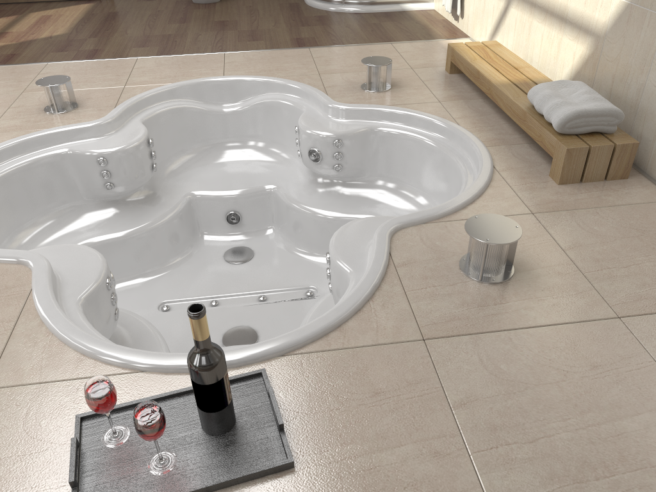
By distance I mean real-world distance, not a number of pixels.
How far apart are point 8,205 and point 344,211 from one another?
140cm

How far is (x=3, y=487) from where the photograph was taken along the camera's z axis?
1.06m

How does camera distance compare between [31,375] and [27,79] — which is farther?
[27,79]

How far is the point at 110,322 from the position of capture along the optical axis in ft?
5.71

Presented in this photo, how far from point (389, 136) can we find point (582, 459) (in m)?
1.71

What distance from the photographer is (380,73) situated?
8.95 feet

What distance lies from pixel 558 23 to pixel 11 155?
2.39 meters

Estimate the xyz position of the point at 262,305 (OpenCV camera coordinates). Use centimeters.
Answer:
(-28, 26, 245)

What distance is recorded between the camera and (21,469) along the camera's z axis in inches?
43.0

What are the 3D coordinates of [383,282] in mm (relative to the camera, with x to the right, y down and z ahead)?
(151, 98, 1546)

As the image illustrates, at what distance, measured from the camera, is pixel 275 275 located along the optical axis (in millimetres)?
2620

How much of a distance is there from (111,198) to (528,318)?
6.33 ft

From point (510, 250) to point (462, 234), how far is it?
7.9 inches

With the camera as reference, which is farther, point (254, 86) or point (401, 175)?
point (254, 86)

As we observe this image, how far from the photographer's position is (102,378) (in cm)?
108

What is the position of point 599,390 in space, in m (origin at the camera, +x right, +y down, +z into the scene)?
(0.59, 0.31, 1.23)

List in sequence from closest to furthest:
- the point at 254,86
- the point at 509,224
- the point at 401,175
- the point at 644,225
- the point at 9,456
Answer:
the point at 9,456
the point at 509,224
the point at 644,225
the point at 401,175
the point at 254,86

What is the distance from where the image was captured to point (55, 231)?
2464 millimetres

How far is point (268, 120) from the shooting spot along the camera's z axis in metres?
2.95

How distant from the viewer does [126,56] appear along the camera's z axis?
10.9 ft

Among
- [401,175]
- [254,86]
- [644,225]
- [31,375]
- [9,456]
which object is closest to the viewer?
[9,456]

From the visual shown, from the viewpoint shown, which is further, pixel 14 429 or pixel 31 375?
pixel 31 375

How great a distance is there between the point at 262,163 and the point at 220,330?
104 cm
